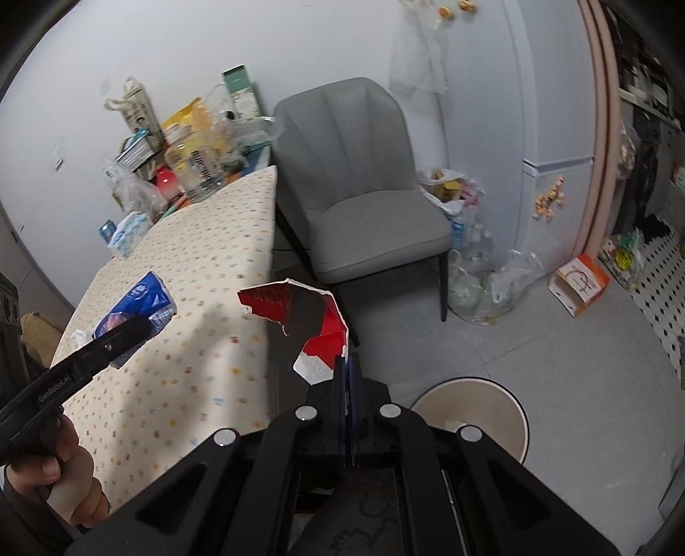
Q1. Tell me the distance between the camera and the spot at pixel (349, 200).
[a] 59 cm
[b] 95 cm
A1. b

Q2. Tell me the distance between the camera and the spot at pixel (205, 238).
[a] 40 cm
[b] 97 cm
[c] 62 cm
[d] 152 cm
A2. a

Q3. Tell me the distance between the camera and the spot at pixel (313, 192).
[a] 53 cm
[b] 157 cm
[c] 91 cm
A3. c

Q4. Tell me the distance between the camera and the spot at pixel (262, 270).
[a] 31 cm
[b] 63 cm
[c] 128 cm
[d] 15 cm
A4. a

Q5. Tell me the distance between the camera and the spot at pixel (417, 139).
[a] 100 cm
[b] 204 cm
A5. a

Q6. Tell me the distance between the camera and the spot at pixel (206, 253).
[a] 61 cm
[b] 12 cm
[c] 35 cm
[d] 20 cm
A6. c

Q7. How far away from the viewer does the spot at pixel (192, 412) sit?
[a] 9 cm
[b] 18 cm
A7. b

